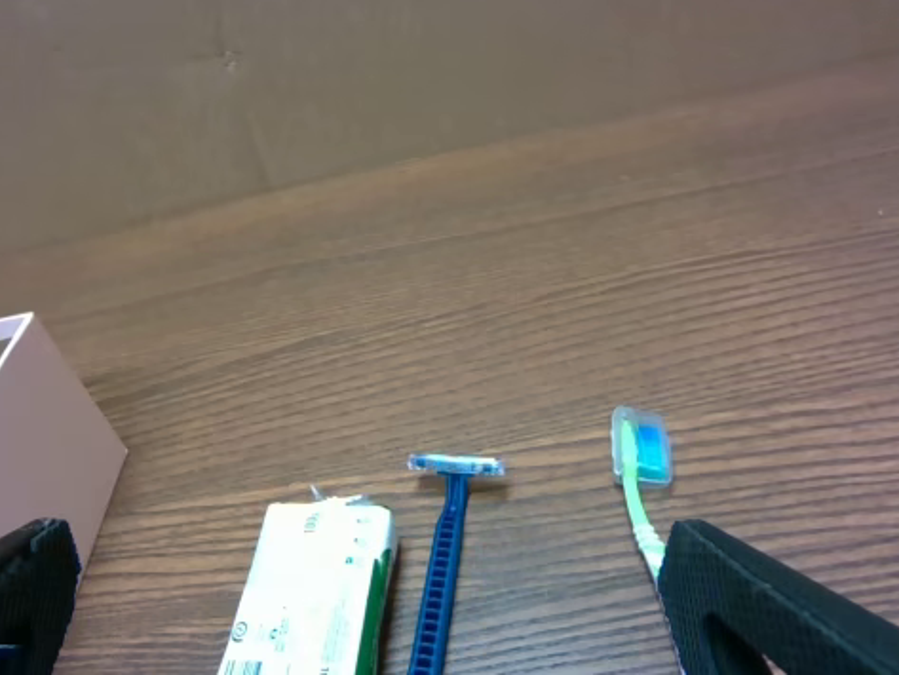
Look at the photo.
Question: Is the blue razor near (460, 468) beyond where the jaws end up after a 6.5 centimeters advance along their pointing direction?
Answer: yes

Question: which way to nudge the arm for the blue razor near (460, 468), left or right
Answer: right

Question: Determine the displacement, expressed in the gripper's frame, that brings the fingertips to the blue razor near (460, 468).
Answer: 4.6 centimeters right, then 10.5 centimeters down, then 16.0 centimeters forward

